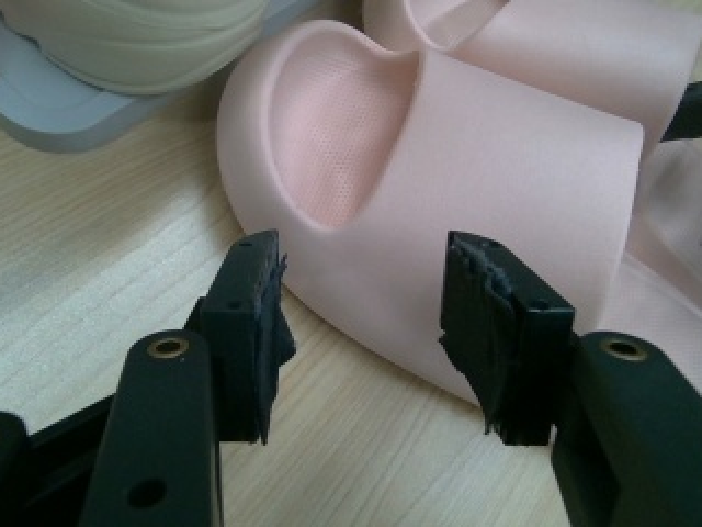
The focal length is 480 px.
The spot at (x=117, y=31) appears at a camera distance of 14.0 centimeters.
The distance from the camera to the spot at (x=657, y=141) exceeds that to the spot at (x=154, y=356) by 13.6 centimeters.
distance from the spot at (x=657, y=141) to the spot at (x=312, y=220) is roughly 15.3 centimeters
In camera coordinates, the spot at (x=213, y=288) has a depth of 8.0 centimeters.
